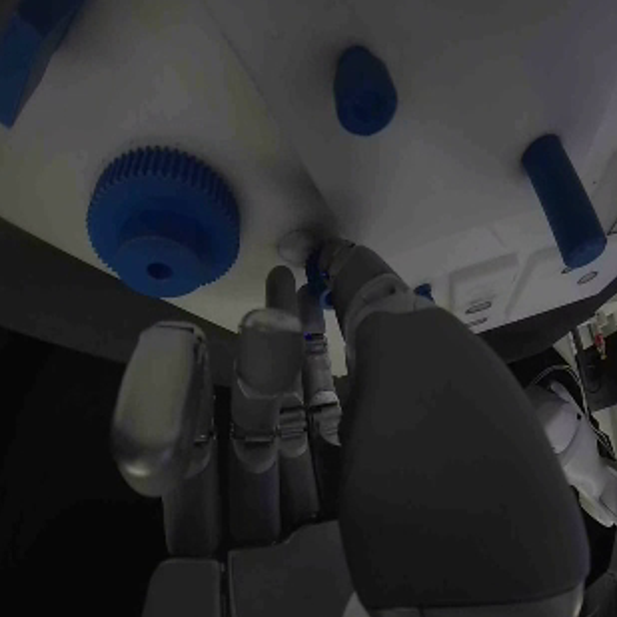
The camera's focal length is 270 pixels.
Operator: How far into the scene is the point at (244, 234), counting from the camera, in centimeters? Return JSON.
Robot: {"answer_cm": 12.2}
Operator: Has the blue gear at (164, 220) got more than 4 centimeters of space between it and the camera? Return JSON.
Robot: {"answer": true}
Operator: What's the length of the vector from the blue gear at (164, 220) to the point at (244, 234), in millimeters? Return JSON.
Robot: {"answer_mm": 42}
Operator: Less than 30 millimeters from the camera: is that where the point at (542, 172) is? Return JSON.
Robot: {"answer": false}
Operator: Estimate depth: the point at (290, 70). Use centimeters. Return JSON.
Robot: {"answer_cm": 5.5}
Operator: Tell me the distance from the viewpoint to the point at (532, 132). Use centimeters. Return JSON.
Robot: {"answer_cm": 6.4}
